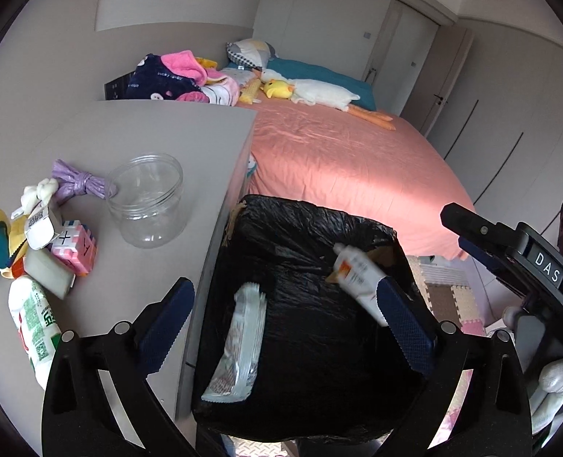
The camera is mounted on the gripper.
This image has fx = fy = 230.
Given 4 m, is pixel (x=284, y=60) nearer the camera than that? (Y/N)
Y
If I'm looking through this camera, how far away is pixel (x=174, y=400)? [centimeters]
about 11.9 cm
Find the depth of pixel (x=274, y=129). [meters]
about 1.030 m
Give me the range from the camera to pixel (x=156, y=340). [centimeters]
about 7.0 cm
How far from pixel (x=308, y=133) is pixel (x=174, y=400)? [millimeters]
about 1184 mm
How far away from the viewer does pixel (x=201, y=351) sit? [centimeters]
about 22.3 cm
